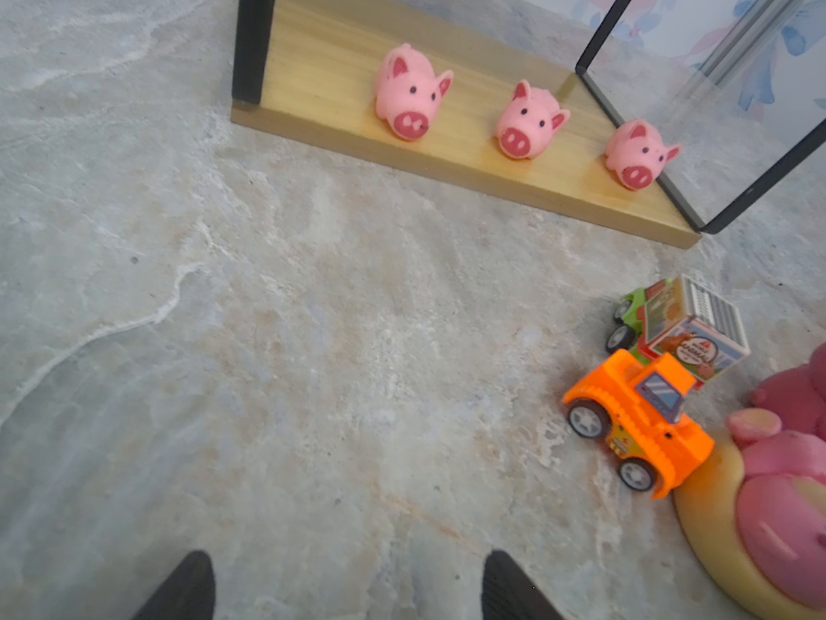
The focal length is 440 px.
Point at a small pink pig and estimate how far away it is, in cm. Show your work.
Pixel: (411, 91)
Opposite edges: (390, 127), (425, 57)
Apparent size = sqrt((425 - 390)^2 + (127 - 57)^2) = 78 px
Actual size: about 3.9 cm
Depth = focal length * actual size / apparent size = 440 * 3.9 / 78 = 22.0 cm
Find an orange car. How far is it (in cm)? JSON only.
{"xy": [625, 407], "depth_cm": 15.1}
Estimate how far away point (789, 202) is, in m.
0.416
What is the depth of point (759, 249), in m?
0.326
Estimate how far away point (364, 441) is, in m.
0.133
